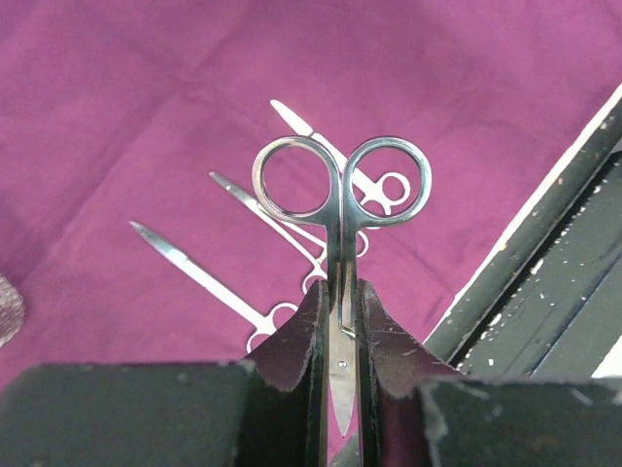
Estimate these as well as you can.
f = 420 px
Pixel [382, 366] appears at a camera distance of 7.2 cm.
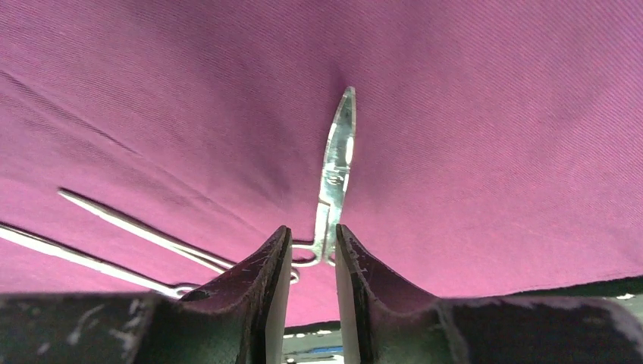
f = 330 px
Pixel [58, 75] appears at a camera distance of 10.0 cm.
